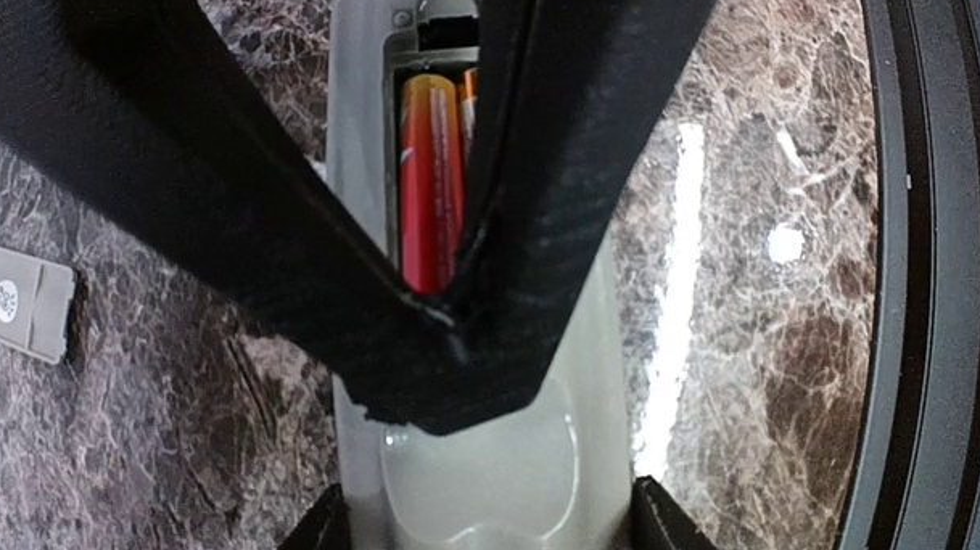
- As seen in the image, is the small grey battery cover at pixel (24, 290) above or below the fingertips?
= above
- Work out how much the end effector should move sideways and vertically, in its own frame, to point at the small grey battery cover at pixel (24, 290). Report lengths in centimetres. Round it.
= left 12 / up 3
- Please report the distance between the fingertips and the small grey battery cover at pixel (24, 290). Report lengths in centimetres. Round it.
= 12
